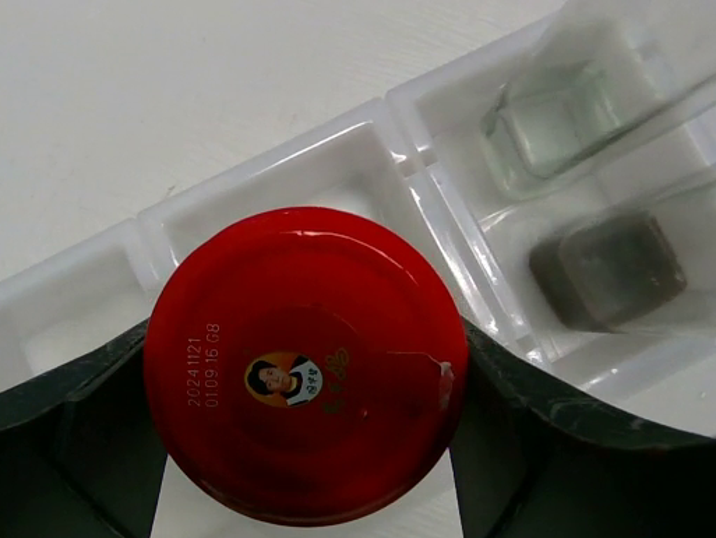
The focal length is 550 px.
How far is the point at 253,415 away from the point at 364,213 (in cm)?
21.3

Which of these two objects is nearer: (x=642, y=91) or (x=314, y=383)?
(x=314, y=383)

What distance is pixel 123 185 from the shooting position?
311mm

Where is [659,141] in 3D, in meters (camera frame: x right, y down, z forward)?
(0.138, -0.058, 0.256)

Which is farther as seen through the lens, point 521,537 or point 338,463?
point 338,463

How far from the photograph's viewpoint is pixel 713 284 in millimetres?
265

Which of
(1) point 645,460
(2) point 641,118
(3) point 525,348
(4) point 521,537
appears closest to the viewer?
(1) point 645,460

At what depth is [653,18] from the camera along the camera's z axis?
0.328 metres

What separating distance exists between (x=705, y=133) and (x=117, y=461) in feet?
0.866

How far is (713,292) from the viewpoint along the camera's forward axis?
267 millimetres

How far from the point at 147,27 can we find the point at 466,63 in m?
0.200

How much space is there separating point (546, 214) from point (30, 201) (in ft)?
0.973

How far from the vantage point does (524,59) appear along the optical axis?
248 mm

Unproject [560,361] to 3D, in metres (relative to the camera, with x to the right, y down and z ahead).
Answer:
(0.108, 0.049, 0.297)

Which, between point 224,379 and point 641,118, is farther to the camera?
point 641,118

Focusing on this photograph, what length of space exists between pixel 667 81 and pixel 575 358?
140mm

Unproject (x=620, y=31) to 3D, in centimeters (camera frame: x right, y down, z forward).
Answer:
(11.7, -10.6, 24.8)

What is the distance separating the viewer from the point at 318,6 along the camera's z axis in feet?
1.060

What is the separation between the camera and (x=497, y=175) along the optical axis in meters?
0.305

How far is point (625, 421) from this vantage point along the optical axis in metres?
0.078

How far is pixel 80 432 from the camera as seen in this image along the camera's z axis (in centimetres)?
8.6

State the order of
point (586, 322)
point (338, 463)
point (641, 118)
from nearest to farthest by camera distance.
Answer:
point (338, 463), point (641, 118), point (586, 322)

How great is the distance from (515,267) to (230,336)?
23.1cm
